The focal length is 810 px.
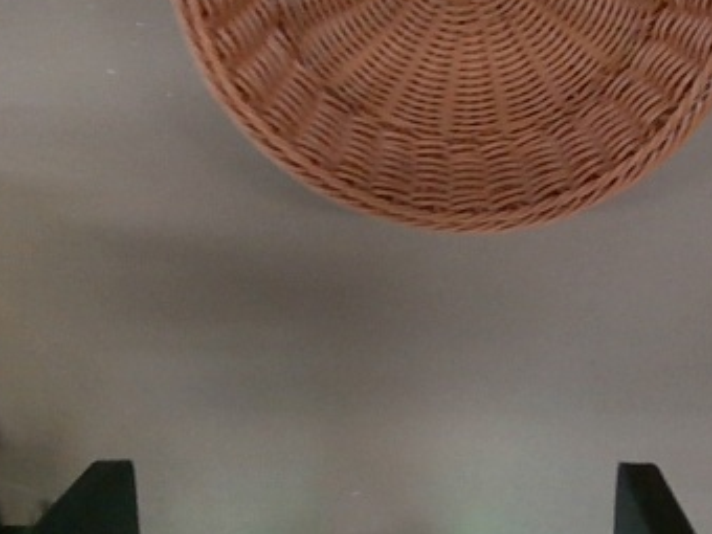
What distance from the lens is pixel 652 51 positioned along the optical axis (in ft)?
1.376

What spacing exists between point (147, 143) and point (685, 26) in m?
0.324

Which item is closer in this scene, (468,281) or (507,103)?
(507,103)

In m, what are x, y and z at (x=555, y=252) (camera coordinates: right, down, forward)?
(0.129, -0.010, 0.511)

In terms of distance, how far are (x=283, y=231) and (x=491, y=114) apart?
0.158m

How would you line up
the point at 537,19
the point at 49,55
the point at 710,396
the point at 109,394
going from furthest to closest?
1. the point at 109,394
2. the point at 710,396
3. the point at 49,55
4. the point at 537,19

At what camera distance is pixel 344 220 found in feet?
1.712

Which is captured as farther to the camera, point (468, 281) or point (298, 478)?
point (298, 478)

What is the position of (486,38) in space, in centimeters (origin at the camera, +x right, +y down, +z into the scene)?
(7.2, -12.6, 43.7)

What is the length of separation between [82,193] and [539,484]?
1.260 feet

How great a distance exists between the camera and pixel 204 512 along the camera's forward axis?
26.48 inches

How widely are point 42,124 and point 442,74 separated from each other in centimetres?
25.1

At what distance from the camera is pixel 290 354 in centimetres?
58.3

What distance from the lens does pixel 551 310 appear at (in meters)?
0.533

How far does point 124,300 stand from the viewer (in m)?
0.578

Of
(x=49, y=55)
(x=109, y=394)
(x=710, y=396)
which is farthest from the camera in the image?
(x=109, y=394)

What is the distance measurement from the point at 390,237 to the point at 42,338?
26.5 centimetres

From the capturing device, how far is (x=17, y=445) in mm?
661

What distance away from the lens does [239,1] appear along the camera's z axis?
430 mm

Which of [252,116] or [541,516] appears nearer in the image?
[252,116]

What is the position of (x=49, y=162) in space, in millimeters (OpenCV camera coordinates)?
(-192, -67, 532)

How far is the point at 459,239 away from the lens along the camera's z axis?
517 millimetres

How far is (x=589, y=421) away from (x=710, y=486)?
0.365ft
